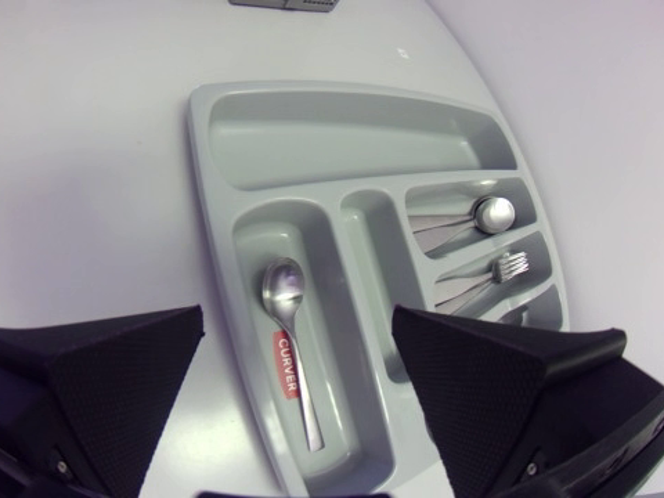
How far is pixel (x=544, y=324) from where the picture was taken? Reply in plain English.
The camera sees pixel (x=544, y=324) at a depth of 12.2 inches.

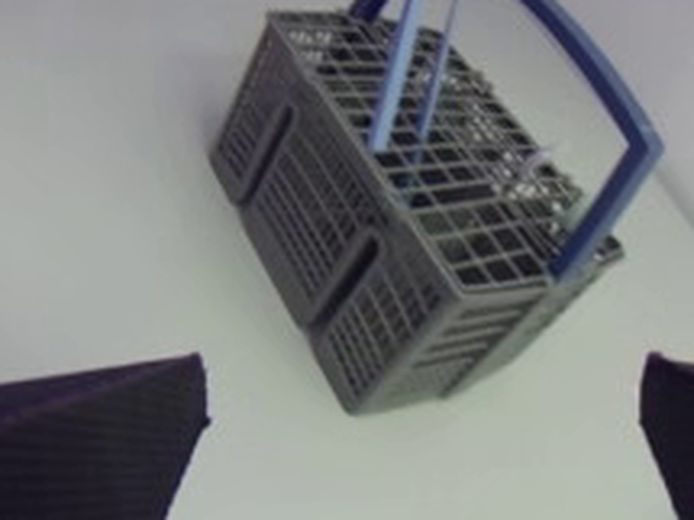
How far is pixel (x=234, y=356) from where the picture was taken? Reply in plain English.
The camera sees pixel (x=234, y=356) at a depth of 15.7 inches.

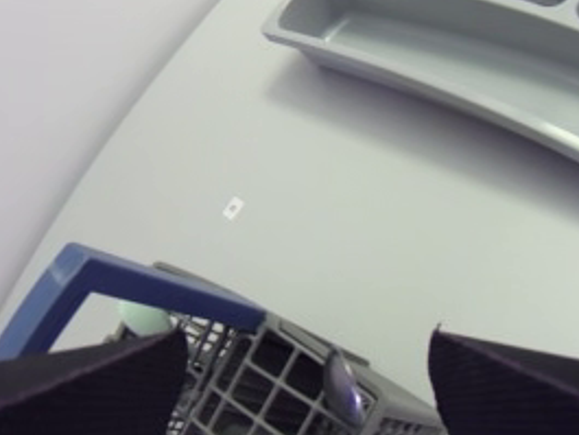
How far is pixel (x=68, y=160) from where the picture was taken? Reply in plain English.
The camera sees pixel (x=68, y=160) at a depth of 22.8 inches.

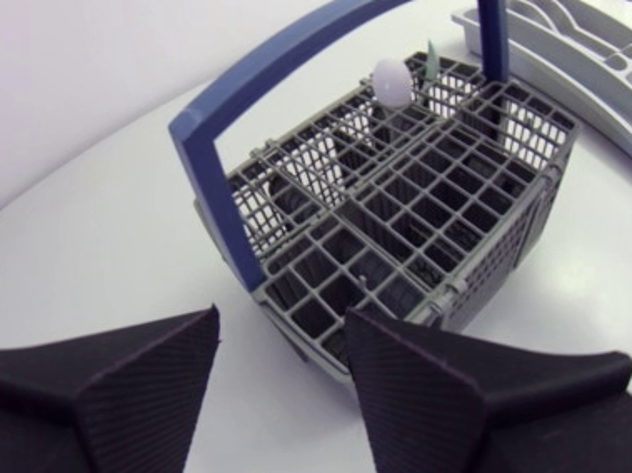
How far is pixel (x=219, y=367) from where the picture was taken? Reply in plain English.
The camera sees pixel (x=219, y=367) at a depth of 11.2 inches.

